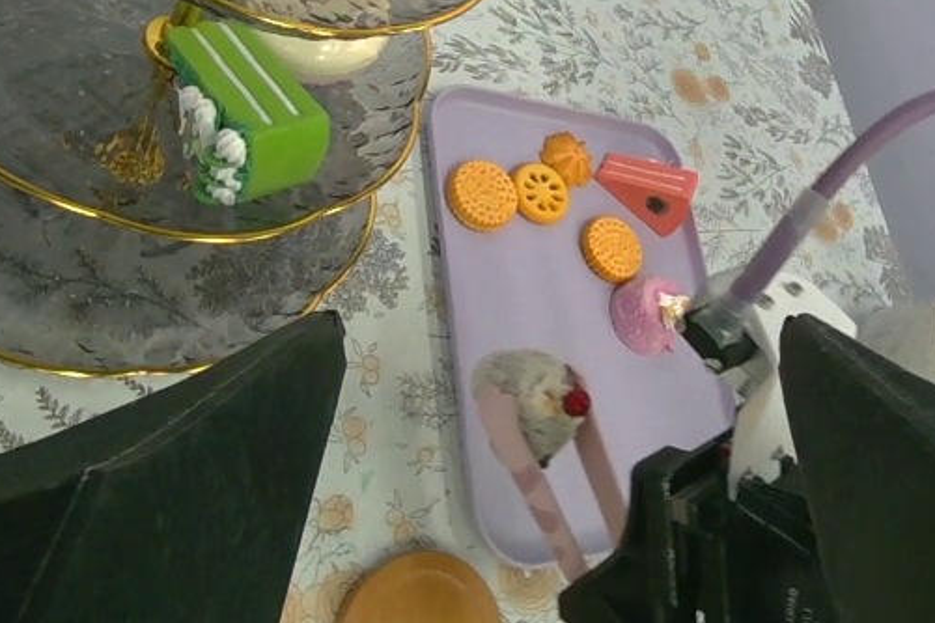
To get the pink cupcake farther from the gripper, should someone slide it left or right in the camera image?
right
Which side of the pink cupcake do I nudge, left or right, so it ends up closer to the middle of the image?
right
